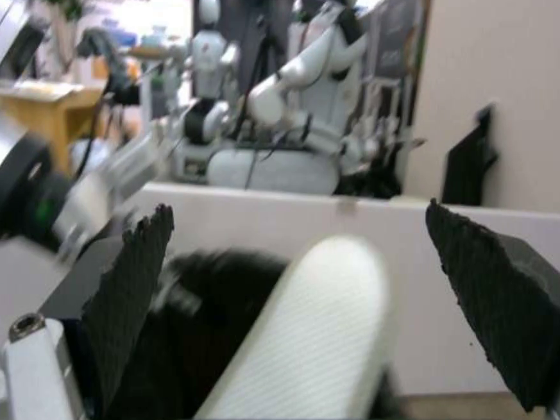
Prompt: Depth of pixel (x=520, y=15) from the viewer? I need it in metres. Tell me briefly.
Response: The camera is separated from pixel (x=520, y=15) by 1.247 metres.

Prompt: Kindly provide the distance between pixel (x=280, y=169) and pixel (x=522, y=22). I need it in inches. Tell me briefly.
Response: As the crow flies, pixel (x=280, y=169) to pixel (x=522, y=22) is 41.8 inches.

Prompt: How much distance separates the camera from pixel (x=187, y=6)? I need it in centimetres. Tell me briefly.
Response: The estimated depth of pixel (x=187, y=6) from the camera is 486.3 centimetres.

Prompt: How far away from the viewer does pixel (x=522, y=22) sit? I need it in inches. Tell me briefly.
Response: Pixel (x=522, y=22) has a depth from the camera of 48.7 inches.

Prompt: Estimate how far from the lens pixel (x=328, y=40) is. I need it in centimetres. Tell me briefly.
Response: Along the camera's viewing axis, pixel (x=328, y=40) is 94.7 centimetres out.

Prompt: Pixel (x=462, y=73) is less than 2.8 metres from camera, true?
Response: yes

